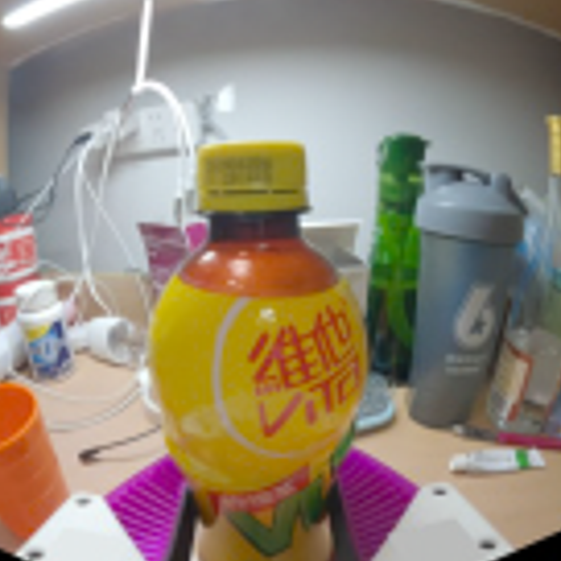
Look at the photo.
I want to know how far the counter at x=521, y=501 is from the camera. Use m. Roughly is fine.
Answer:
approx. 0.18 meters
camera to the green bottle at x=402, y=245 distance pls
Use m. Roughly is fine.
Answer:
approx. 0.33 meters
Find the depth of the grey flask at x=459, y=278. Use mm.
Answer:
approx. 242 millimeters
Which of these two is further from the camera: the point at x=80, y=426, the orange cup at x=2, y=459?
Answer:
the point at x=80, y=426
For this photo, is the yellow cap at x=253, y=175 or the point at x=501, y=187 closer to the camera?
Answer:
the yellow cap at x=253, y=175
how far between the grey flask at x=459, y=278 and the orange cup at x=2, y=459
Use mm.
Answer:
approx. 314 millimeters
